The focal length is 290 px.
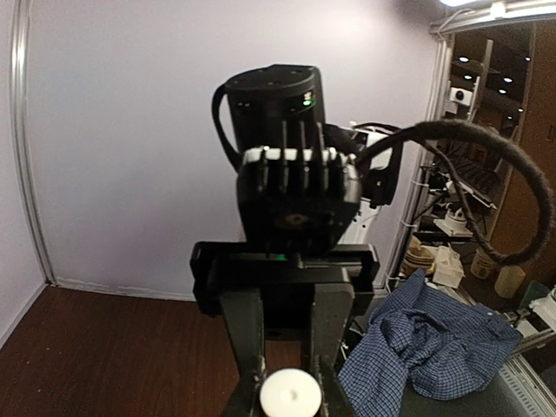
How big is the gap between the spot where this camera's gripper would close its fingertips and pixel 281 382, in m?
0.025

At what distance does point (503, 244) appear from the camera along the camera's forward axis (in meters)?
2.263

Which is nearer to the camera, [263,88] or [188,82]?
[263,88]

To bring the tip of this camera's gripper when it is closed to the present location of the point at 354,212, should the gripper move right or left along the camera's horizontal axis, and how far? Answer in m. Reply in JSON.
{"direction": "right", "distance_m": 0.020}

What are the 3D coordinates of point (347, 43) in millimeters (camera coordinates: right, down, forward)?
(131, -373, 546)

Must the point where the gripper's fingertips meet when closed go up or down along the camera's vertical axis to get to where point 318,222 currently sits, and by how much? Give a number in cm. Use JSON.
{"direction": "up", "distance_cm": 5.1}

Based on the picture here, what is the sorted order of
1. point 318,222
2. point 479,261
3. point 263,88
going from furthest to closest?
1. point 479,261
2. point 263,88
3. point 318,222

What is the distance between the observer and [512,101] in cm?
289.7

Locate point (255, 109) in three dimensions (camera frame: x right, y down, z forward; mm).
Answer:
(-17, -62, 160)

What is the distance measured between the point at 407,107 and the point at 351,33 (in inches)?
8.41

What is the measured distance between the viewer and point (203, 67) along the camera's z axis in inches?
21.02

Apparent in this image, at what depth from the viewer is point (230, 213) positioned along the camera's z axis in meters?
0.659

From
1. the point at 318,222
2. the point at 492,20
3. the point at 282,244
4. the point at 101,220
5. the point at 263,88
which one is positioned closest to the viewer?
the point at 318,222

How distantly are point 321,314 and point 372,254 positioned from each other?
0.152ft

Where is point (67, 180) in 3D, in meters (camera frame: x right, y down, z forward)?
(-0.538, -0.091, 0.579)

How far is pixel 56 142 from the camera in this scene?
1.777 feet

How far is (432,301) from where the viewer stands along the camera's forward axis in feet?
2.418

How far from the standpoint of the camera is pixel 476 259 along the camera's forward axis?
7.645 ft

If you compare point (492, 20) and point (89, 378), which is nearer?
point (492, 20)

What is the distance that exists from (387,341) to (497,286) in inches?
90.44

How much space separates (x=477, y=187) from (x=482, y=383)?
1.490 feet

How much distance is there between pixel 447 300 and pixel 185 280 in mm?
719

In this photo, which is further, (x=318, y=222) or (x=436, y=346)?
(x=436, y=346)

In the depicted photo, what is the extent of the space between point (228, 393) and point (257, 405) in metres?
0.498

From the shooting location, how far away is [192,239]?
67.4cm

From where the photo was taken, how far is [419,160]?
667mm

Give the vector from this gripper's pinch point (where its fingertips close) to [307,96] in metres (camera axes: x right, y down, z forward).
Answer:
(0.011, -0.124, 0.070)
